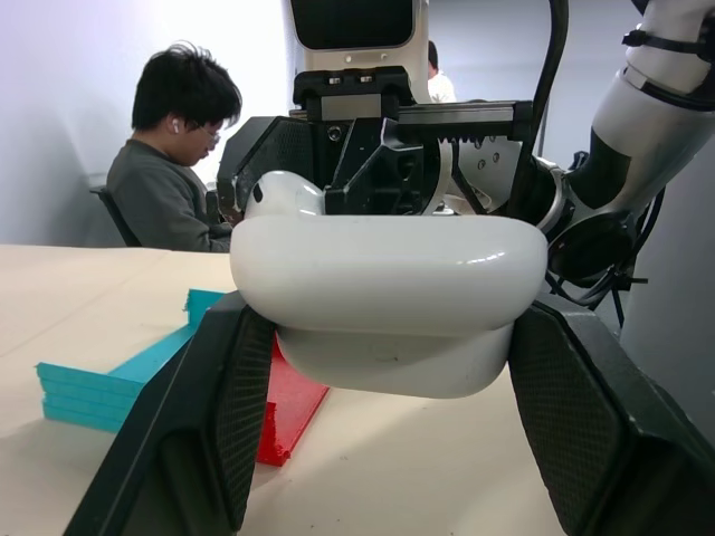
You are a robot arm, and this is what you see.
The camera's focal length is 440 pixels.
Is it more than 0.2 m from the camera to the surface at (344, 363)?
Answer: No
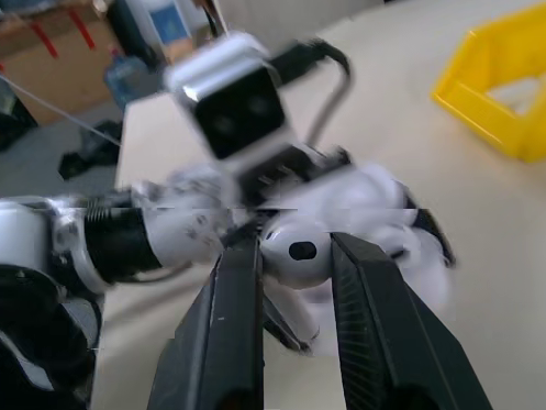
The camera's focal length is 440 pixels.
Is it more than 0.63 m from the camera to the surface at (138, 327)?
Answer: No
